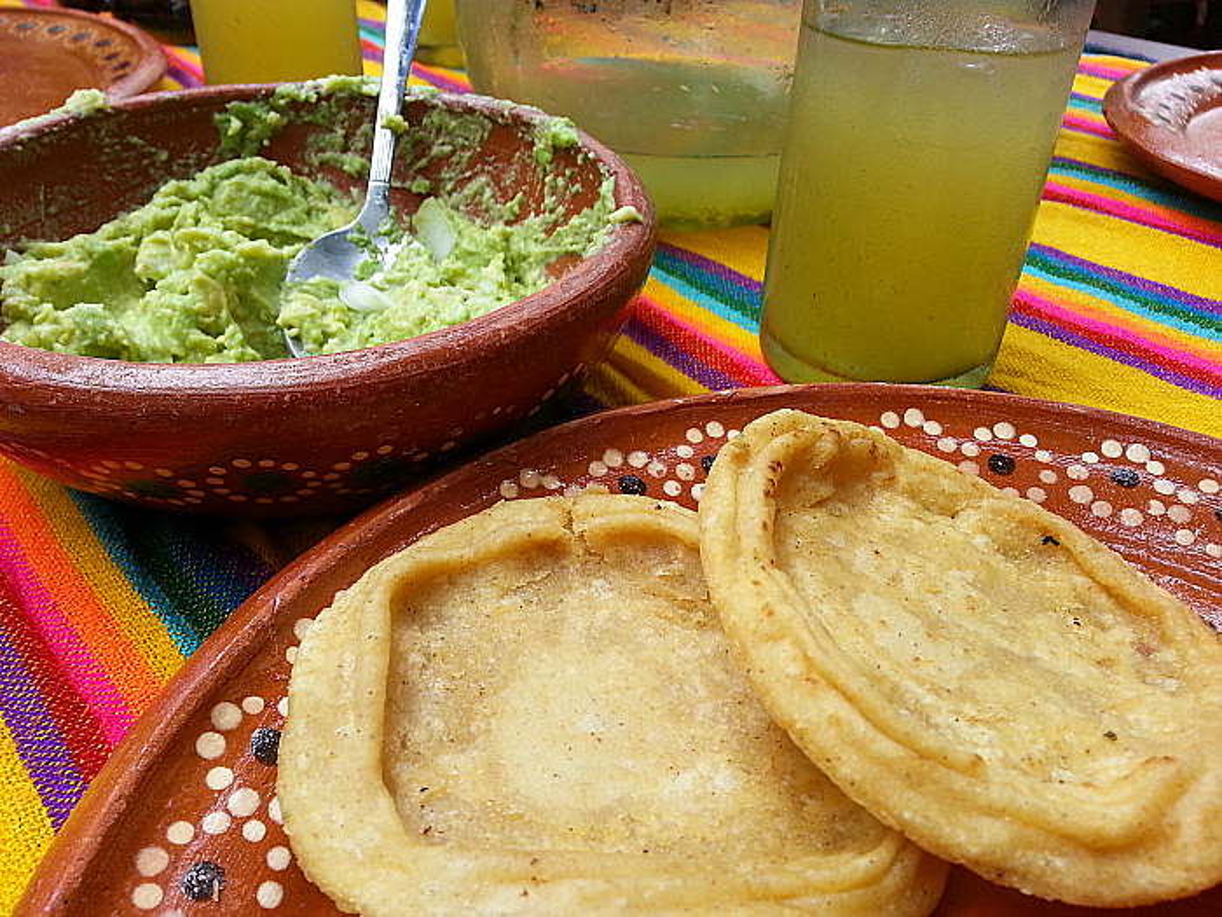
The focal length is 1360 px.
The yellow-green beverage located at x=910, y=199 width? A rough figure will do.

About 68mm

